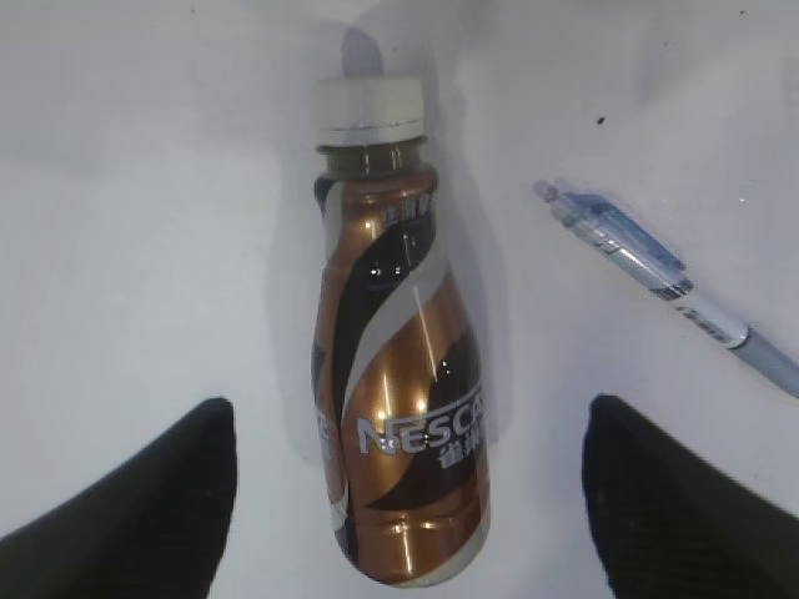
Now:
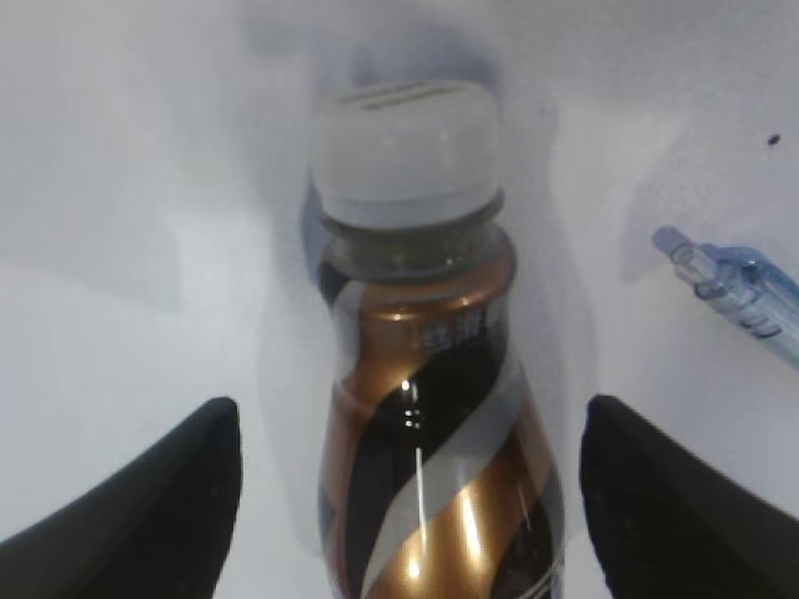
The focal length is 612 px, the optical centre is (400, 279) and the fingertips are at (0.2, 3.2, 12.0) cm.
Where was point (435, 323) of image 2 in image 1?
[388, 205]
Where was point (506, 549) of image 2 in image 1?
[439, 363]
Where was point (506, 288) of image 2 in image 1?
[431, 191]
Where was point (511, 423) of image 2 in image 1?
[438, 284]
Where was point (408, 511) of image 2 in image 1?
[374, 337]
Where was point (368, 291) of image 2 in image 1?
[346, 187]
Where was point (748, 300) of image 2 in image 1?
[595, 225]
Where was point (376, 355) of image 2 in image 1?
[352, 231]
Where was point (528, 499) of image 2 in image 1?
[450, 337]
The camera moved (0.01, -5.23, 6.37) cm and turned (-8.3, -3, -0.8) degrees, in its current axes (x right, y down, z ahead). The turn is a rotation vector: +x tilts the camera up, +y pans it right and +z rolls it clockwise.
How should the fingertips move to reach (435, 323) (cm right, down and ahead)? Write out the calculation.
Same point in image 1: (388, 205)
Lens distortion: small
Without the rotation = (388, 205) rotated by (8.3, 3, 0.8) degrees = (422, 113)
Shift in y = 113 - 323 = -210 px
Pixels from centre = 113 - 279 = -166 px
Depth = (focal length * move down - pixels from centre * move ahead) / shift = (612 * (-5.23) - (-166) * 6.37) / (-210) = (-3200.76 - (-1057.42)) / (-210) = -2143.34 / (-210) = 10.2 cm
Right of the camera = (x - centre x) * depth / focal length = (435 - 400) * 10.2 / 612 = 0.6 cm
Down from the camera = (y - centre y) * depth / focal length = (323 - 279) * 10.2 / 612 = 0.7 cm
Offset = (right, down, depth) - fingertips = (0.6, 0.7, 10.2) - (0.2, 3.2, 12.0) = (0.4, -2.5, -1.8) cm
Would the fingertips close on that exact spot? no
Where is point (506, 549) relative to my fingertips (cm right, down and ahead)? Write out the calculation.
Same point in image 1: (439, 363)
Lens distortion: small
Without the rotation = (439, 363) rotated by (8.3, 3, 0.8) degrees = (470, 275)
Shift in y = 275 - 549 = -274 px
Pixels from centre = 275 - 279 = -4 px
Depth = (focal length * move down - pixels from centre * move ahead) / shift = (612 * (-5.23) - (-4) * 6.37) / (-274) = (-3200.76 - (-25.48)) / (-274) = -3175.28 / (-274) = 11.6 cm
Right of the camera = (x - centre x) * depth / focal length = (506 - 400) * 11.6 / 612 = 2.0 cm
Down from the camera = (y - centre y) * depth / focal length = (549 - 279) * 11.6 / 612 = 5.1 cm
Offset = (right, down, depth) - fingertips = (2.0, 5.1, 11.6) - (0.2, 3.2, 12.0) = (1.8, 1.9, -0.4) cm
Would the fingertips close on that exact spot? maybe
